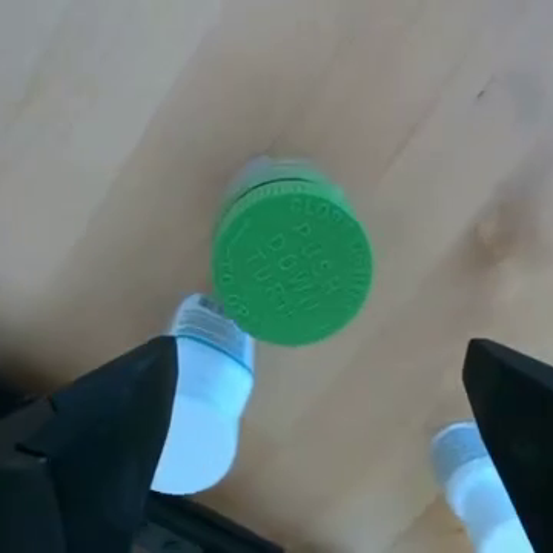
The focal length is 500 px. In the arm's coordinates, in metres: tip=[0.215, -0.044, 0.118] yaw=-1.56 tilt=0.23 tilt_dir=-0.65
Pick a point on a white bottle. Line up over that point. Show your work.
White bottle: pixel (476, 496)
Spot straight below the gripper: (295, 331)
Error right in the image ≈ 0.093 m
Error up in the image ≈ -0.096 m
Image right, in the arm's axes = (cos(yaw), sin(yaw)) = (cos(-1.56), sin(-1.56)) = (0.011, -1.000)
Image up, in the arm's axes = (-sin(yaw), cos(yaw)) = (1.000, 0.011)
Move = error right · image right + error up · image up = 0.093 · (0.011, -1.000) + (-0.096) · (1.000, 0.011) = (-0.095, -0.094) m
Goal = tip + move = (0.215, -0.044) + (-0.095, -0.094) = (0.120, -0.138) m
Distance to move = √((-0.095)² + (-0.094)²) = 0.134 m
Lined up before moving (within 0.02 m)? 0.134 ≥ 0.02, so no
